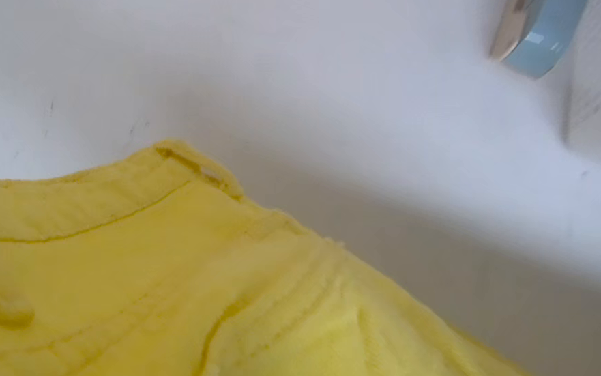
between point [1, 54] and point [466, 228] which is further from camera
point [466, 228]
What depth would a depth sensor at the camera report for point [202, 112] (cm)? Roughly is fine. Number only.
37
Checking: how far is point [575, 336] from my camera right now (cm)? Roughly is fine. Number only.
42
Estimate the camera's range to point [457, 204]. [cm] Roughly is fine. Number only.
42
